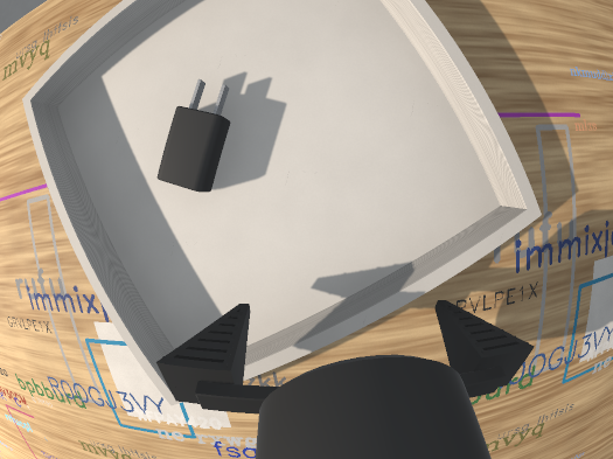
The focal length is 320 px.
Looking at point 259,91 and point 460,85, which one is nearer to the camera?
point 460,85

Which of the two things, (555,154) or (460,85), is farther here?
(555,154)

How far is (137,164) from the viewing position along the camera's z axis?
0.15 m

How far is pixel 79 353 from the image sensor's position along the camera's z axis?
0.17 metres

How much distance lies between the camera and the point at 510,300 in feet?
0.50

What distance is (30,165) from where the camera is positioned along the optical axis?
15.7 cm

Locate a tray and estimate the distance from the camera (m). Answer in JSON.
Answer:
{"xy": [307, 159], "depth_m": 0.144}

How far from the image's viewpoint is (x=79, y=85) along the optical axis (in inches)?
5.70

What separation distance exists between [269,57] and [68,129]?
12.9 cm

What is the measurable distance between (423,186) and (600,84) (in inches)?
6.08

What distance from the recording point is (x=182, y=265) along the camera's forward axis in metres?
0.15

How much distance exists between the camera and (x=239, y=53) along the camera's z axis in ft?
0.46

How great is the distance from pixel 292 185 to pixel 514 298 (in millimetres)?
137

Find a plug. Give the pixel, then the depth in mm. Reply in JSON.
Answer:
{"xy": [195, 144], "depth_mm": 129}

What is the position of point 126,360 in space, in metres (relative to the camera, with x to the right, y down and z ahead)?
(-0.114, 0.085, 0.170)

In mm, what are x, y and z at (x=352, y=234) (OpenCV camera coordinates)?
(21, 2, 148)

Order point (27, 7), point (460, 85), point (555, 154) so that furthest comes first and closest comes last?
point (27, 7) > point (555, 154) > point (460, 85)

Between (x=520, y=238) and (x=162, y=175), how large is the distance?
0.18m

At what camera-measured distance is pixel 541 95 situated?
5.29 inches
